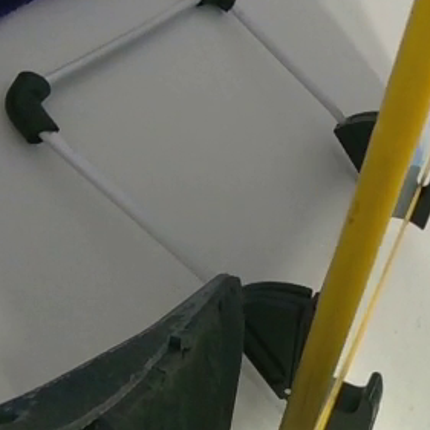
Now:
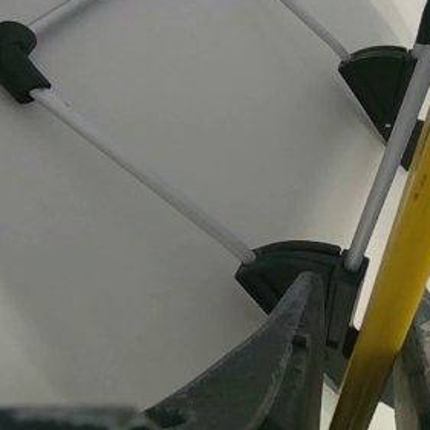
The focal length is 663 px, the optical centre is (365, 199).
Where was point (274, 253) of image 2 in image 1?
[253, 292]
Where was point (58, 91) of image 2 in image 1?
[65, 134]
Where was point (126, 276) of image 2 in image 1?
[119, 308]
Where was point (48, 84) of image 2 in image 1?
[56, 128]
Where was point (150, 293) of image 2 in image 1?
[140, 325]
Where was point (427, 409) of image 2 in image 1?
on the gripper
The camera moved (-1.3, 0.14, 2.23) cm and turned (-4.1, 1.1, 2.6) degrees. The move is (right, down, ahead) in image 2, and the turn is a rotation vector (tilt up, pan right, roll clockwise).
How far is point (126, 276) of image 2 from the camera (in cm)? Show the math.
Match in image 1: (119, 308)
Lens distortion: small
Without the rotation = (119, 308) rotated by (4.1, -1.1, -2.6) degrees = (111, 272)
Disparity in x = 111 - 126 = -15 px
Pixels from centre = 111 - 365 = -254 px
Depth = (focal length * move right - pixels from centre * move ahead) / disparity = (663 * (-1.3) - (-254) * 2.23) / (-15) = (-861.9 - (-566.42)) / (-15) = -295.48 / (-15) = 19.7 cm
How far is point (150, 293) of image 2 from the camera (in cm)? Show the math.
Match in image 1: (140, 325)
Lens distortion: small
Without the rotation = (140, 325) rotated by (4.1, -1.1, -2.6) degrees = (133, 287)
Disparity in x = 133 - 150 = -17 px
Pixels from centre = 133 - 365 = -232 px
Depth = (focal length * move right - pixels from centre * move ahead) / disparity = (663 * (-1.3) - (-232) * 2.23) / (-17) = (-861.9 - (-517.36)) / (-17) = -344.54 / (-17) = 20.3 cm
